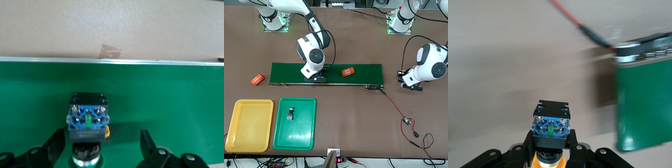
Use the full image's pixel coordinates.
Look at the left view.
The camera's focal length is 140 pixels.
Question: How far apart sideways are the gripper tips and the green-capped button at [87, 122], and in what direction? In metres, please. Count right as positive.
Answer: -0.011

